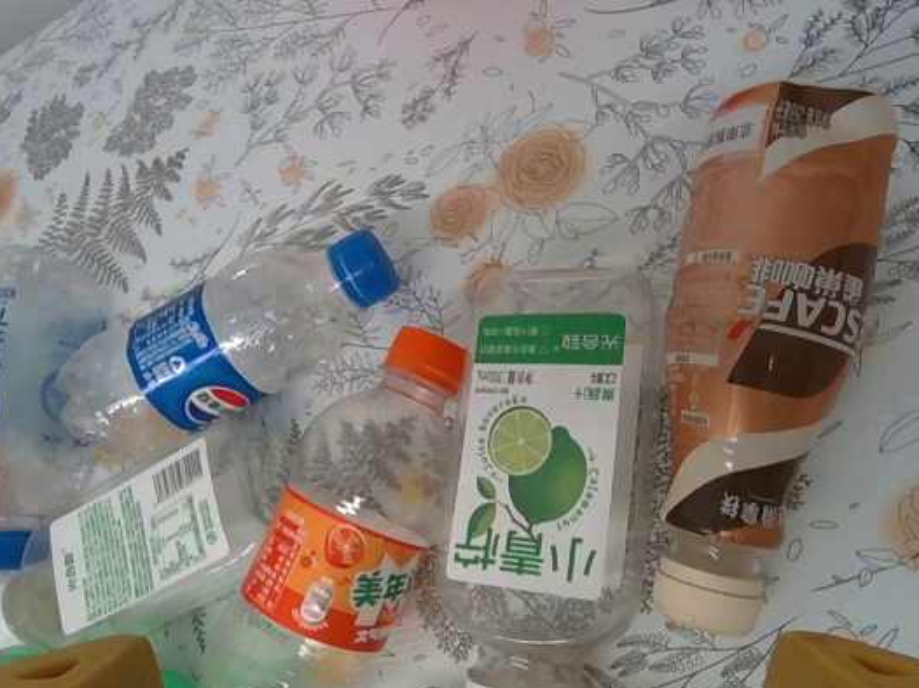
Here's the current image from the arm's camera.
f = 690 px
If I'm facing the camera, should I look to my right or left of the lime-labelled bottle @ (540, 563) to find the orange-label bottle @ (331, 580)? Right.
Nudging the orange-label bottle @ (331, 580) sideways with fingers on its right side in the camera's view: toward the gripper or away from the gripper? Away from the gripper.
